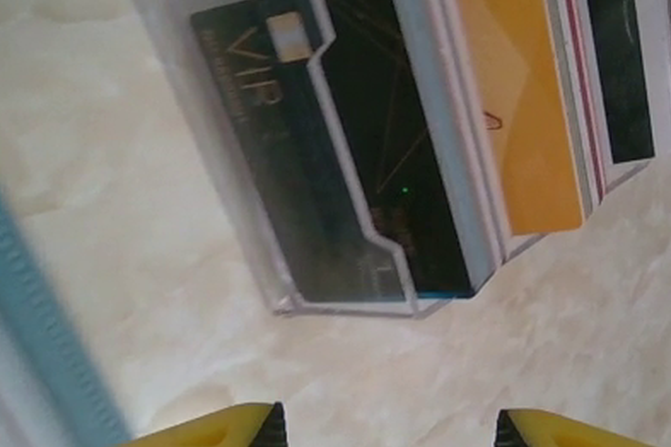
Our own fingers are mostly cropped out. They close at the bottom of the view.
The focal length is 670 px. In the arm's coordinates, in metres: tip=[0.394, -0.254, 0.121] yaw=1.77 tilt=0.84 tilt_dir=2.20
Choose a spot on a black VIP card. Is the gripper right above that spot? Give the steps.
Black VIP card: at (366, 63)
Where the gripper would land: (95, 290)
Offset right in the image ≈ 0.046 m
Offset up in the image ≈ 0.055 m
Image right, in the arm's axes = (cos(yaw), sin(yaw)) = (cos(1.77), sin(1.77)) = (-0.198, 0.980)
Image up, in the arm's axes = (-sin(yaw), cos(yaw)) = (-0.980, -0.198)
Move = offset right × image right + offset up × image up = 0.046 × (-0.198, 0.980) + 0.055 × (-0.980, -0.198) = (-0.063, 0.034) m
Goal = tip + move = (0.394, -0.254) + (-0.063, 0.034) = (0.331, -0.220) m
Distance to move = √((-0.063)² + 0.034²) = 0.072 m
Lined up (within 0.02 m)? 0.072 ≥ 0.02, so no
